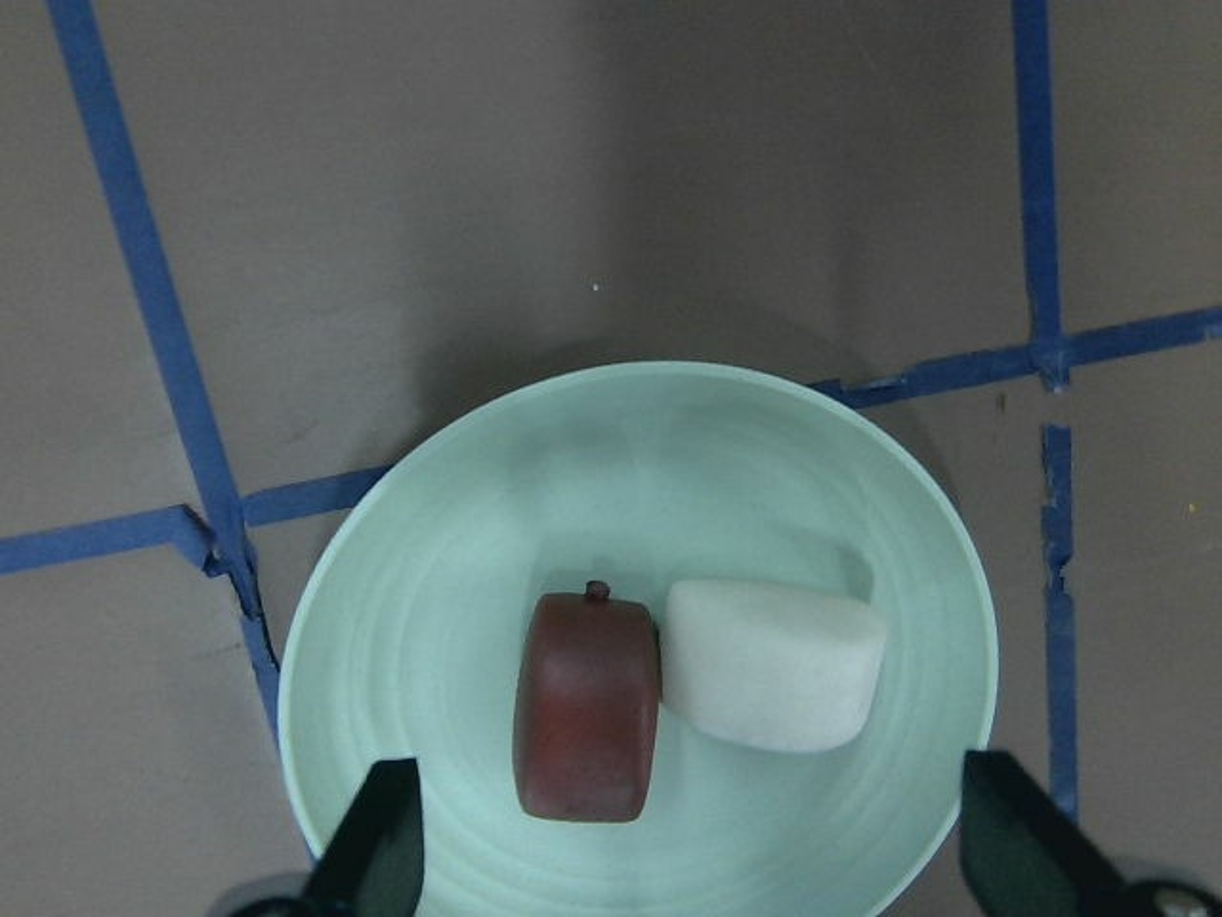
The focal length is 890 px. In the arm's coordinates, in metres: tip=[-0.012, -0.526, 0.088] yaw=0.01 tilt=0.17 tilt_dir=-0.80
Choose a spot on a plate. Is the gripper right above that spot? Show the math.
Plate: at (634, 476)
Spot straight below the gripper: (629, 607)
Gap right in the image ≈ 0.004 m
Gap up in the image ≈ 0.032 m
Image right, in the arm's axes = (cos(yaw), sin(yaw)) = (cos(0.01), sin(0.01)) = (1.000, 0.010)
Image up, in the arm's axes = (-sin(yaw), cos(yaw)) = (-0.010, 1.000)
Move = gap right × image right + gap up × image up = 0.004 × (1.000, 0.010) + 0.032 × (-0.010, 1.000) = (0.004, 0.032) m
Target = tip + move = (-0.012, -0.526) + (0.004, 0.032) = (-0.008, -0.494) m
Length of the move = √(0.004² + 0.032²) = 0.032 m
Lined up (within 0.02 m)? 0.032 ≥ 0.02, so no
